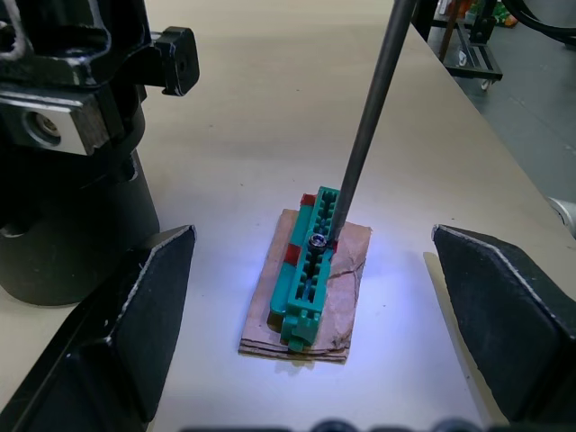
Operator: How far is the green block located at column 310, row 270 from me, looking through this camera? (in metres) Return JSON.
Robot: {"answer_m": 0.094}
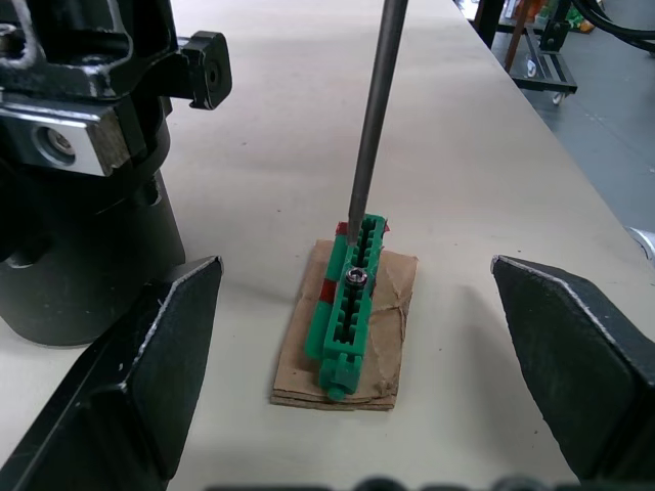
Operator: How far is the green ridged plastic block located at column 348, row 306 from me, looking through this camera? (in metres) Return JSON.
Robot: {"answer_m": 0.095}
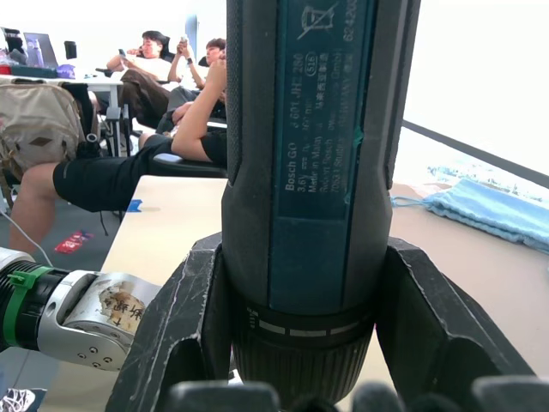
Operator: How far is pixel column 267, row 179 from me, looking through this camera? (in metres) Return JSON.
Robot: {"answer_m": 0.062}
